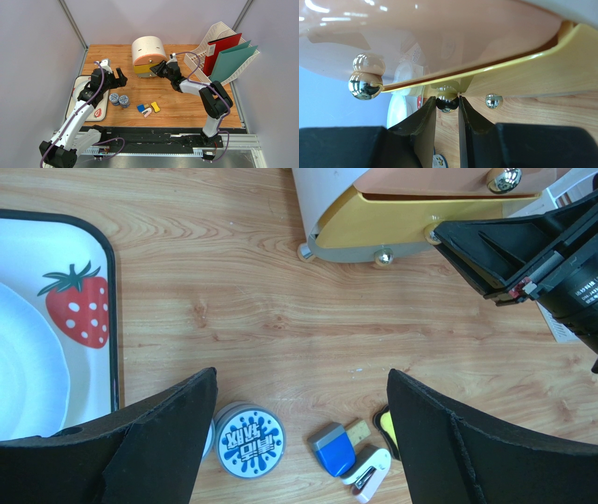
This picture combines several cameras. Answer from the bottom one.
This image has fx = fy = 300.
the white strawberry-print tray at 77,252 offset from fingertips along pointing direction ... 0.172 metres.
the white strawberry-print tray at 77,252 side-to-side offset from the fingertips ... Left by 0.224 metres.
